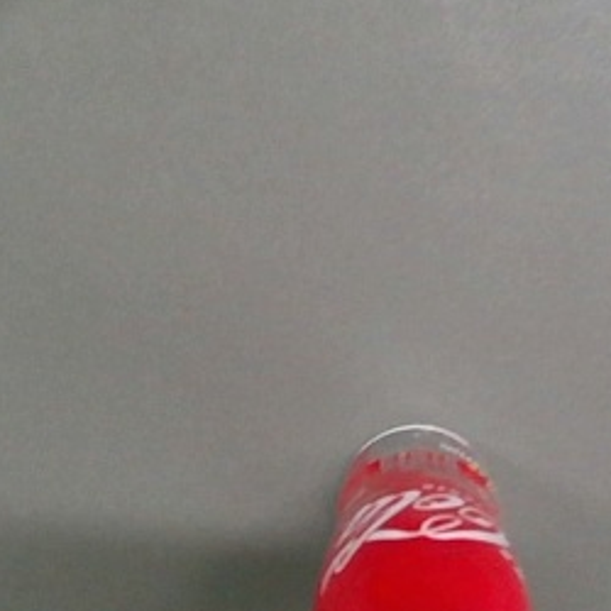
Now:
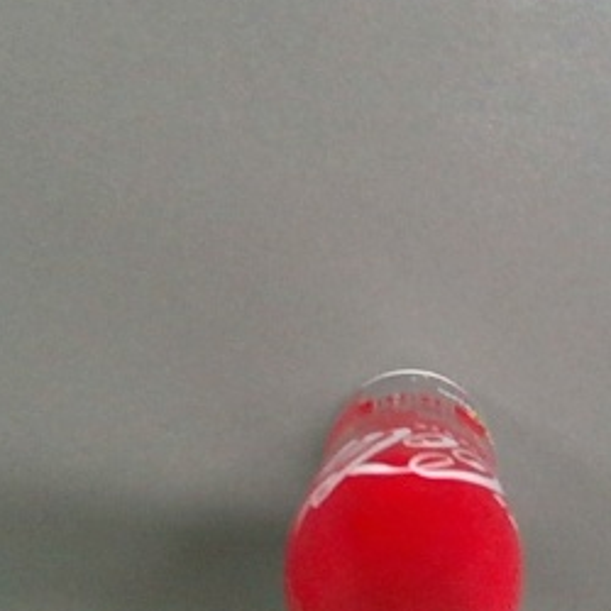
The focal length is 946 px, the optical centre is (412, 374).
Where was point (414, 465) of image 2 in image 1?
[425, 529]
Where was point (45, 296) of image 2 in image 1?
[63, 378]
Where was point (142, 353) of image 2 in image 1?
[159, 425]
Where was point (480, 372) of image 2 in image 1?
[478, 423]
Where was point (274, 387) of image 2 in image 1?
[285, 450]
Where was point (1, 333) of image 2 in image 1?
[23, 415]
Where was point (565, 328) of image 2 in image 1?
[556, 377]
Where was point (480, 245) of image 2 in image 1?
[471, 305]
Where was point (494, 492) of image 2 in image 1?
[500, 547]
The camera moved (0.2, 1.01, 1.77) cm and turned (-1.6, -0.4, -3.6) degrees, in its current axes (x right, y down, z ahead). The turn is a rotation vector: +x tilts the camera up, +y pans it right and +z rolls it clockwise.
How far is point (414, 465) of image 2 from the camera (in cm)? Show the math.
In image 1: (425, 529)
Lens distortion: small
Corrected for the turn = (425, 529) rotated by (1.6, 0.4, 3.6) degrees = (423, 503)
Parallax in y = 503 − 465 = 38 px
Pixels from centre = 503 − 374 = 129 px
Depth = (focal length × move down − pixels from centre × move ahead) / parallax = (946 × 1.01 − 129 × 1.77) / 38 = (955.46 − 228.33) / 38 = 727.13 / 38 = 19.1 cm
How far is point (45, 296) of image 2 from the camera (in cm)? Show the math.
In image 1: (63, 378)
Lens distortion: small
Corrected for the turn = (63, 378) rotated by (1.6, 0.4, 3.6) degrees = (72, 330)
Parallax in y = 330 − 296 = 34 px
Pixels from centre = 330 − 374 = -44 px
Depth = (focal length × move down − pixels from centre × move ahead) / parallax = (946 × 1.01 − (-44) × 1.77) / 34 = (955.46 − (-77.88)) / 34 = 1033.34 / 34 = 30.4 cm
